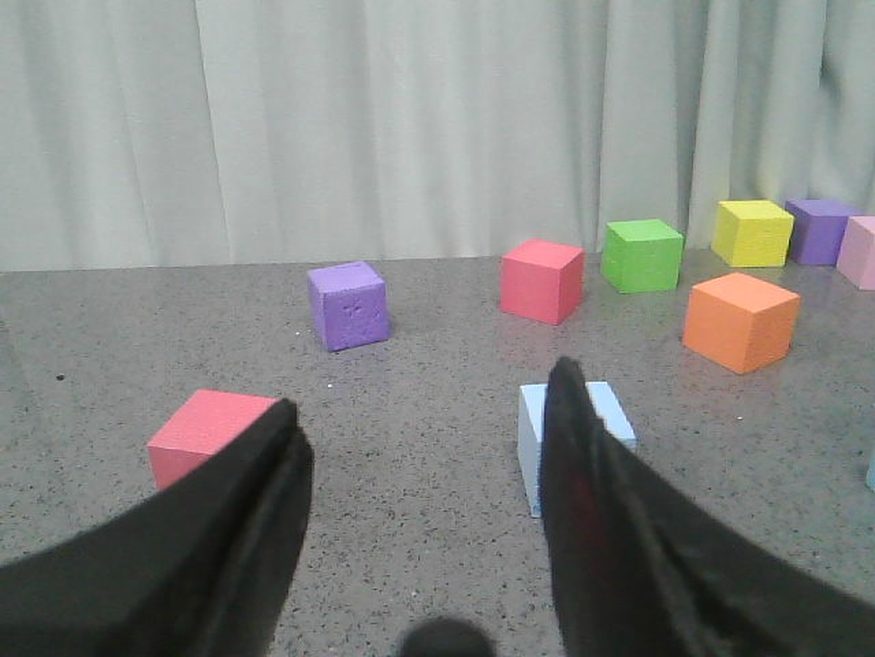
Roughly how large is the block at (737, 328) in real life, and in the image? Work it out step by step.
True size ~ 8.3 cm
Endpoints: (727, 367), (751, 277)
Apparent size = sqrt((751 - 727)**2 + (367 - 277)**2) = 93 px
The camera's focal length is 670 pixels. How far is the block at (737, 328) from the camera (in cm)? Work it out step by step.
Distance = focal length * true size / apparent size = 670 * 8.3 / 93 = 59.8 cm
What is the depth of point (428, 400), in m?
0.543
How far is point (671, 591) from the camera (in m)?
0.073
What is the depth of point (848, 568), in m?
0.381
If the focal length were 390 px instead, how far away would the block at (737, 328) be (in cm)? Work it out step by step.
Distance = focal length * true size / apparent size = 390 * 8.3 / 93 = 34.8 cm
